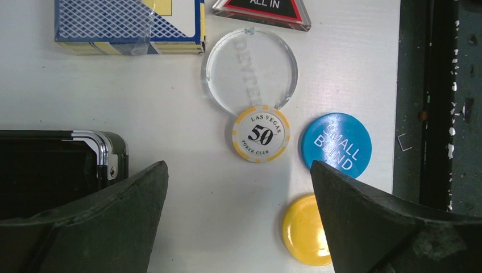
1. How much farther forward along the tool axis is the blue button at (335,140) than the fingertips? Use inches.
Around 1.0 in
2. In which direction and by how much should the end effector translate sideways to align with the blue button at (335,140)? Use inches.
Right: 2.7 in
